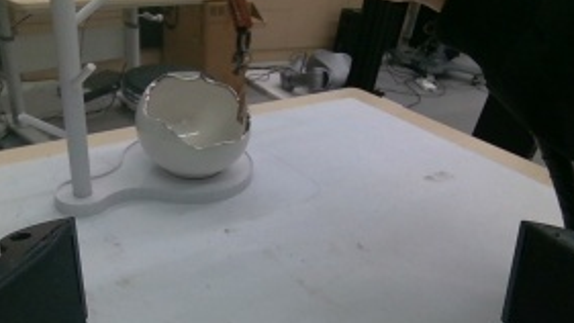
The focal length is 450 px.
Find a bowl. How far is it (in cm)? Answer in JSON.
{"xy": [190, 115], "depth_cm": 56.7}
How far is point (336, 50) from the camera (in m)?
3.612
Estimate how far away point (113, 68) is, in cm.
232.2
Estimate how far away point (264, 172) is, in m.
0.605
